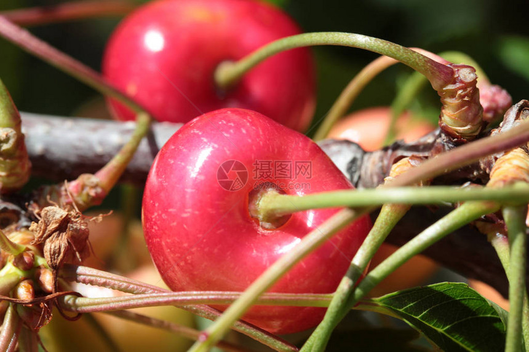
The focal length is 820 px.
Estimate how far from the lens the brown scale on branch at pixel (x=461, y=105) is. About 85 millimetres.
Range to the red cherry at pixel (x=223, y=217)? About 83 millimetres.
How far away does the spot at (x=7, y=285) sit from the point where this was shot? About 84 millimetres.
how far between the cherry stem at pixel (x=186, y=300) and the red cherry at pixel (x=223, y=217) About 9 millimetres.
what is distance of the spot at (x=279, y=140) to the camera About 86 millimetres.
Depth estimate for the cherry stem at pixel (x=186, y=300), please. About 78 millimetres.
